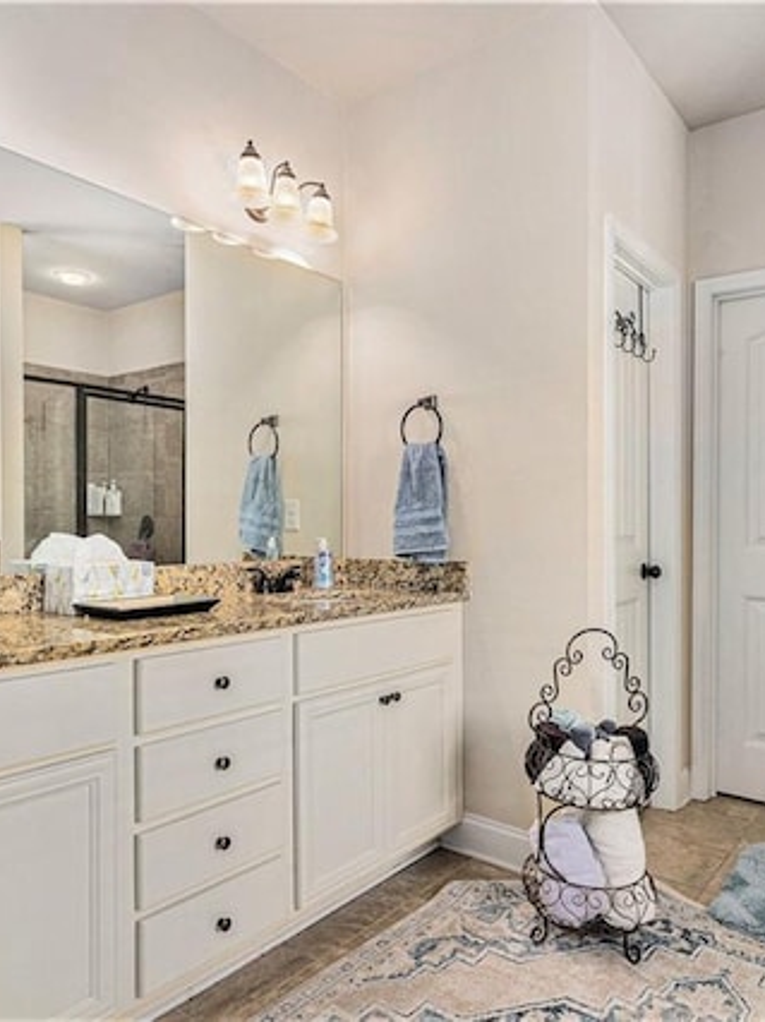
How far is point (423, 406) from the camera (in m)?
2.69
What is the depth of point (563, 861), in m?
2.01
